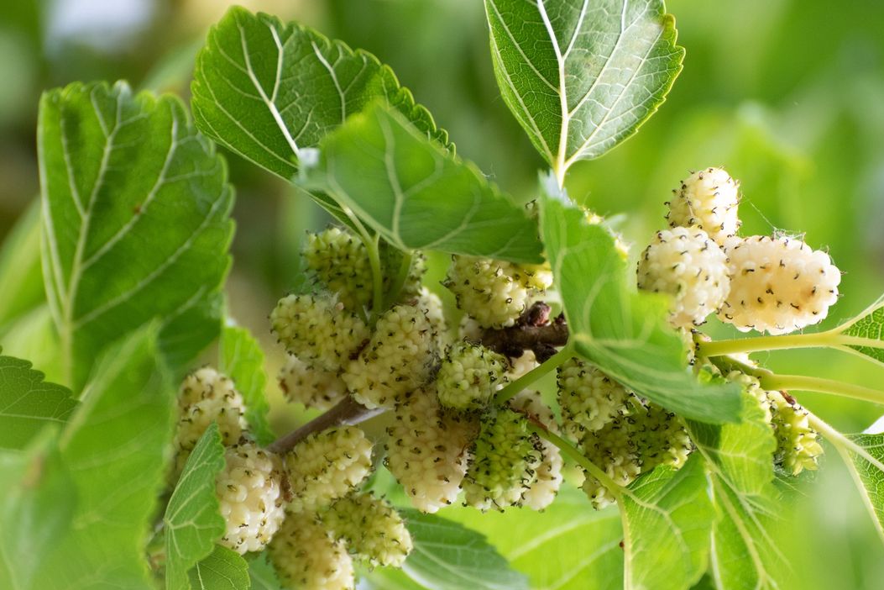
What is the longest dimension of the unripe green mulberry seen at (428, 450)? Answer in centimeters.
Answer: I'd say 2 cm.
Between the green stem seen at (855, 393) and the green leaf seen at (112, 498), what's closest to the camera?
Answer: The green leaf sits closer.
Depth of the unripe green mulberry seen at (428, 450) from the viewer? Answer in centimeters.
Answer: It's 25 cm away.
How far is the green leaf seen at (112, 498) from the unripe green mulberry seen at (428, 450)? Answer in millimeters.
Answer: About 64 mm.
